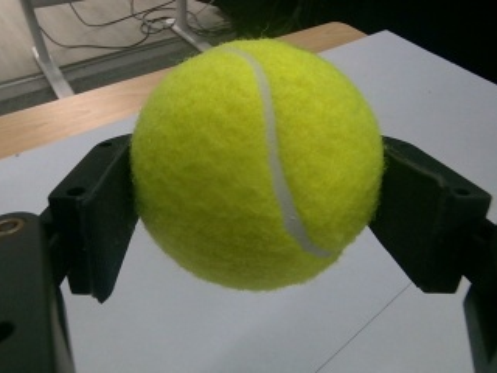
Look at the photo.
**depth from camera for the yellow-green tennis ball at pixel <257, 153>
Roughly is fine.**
Roughly 6 cm from the viewpoint.

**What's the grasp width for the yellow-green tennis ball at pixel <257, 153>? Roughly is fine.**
Approximately 5 cm.

